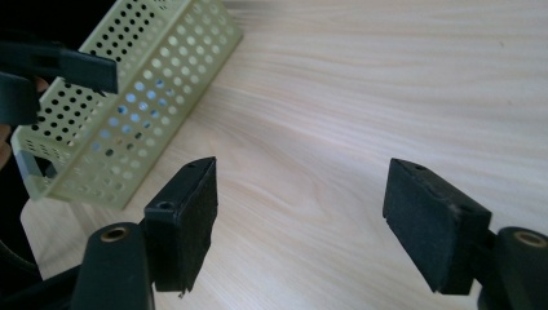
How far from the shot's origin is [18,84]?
0.13 m

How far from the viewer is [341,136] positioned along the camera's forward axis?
227mm

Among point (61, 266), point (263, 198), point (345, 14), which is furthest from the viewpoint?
point (61, 266)

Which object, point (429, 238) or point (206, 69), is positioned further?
point (206, 69)

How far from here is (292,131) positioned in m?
0.26

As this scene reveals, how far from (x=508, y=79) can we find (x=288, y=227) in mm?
181

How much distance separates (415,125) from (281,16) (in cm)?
22.3

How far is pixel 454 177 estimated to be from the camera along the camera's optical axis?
175mm

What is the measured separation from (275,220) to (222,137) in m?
0.12

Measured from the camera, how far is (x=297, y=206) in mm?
221

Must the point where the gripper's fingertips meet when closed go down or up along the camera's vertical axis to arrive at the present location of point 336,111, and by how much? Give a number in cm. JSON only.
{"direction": "up", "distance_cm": 4.3}

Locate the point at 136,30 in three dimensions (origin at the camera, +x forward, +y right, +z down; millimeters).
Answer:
(445, -219, -198)

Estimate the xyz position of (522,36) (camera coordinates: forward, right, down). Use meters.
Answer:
(0.190, 0.170, -0.080)

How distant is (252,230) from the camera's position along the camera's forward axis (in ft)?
0.76

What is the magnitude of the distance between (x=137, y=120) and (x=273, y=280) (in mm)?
217

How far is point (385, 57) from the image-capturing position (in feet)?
0.78

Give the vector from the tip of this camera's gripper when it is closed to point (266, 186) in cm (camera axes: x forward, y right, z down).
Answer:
(13.1, -1.5, 2.1)

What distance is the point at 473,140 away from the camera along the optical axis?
0.586 ft

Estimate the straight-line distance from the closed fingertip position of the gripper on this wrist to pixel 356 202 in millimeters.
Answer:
104

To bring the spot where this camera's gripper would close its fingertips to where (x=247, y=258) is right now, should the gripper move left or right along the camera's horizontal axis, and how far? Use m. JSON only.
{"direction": "left", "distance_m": 0.030}

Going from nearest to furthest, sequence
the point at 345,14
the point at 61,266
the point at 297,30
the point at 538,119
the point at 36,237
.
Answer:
the point at 538,119 < the point at 345,14 < the point at 297,30 < the point at 61,266 < the point at 36,237

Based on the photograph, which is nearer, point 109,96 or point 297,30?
point 297,30

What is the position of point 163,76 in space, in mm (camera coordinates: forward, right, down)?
(304, -119, -85)

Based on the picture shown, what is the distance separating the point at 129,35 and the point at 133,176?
0.830 feet

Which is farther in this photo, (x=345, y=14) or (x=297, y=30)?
(x=297, y=30)

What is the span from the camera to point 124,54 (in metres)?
0.45
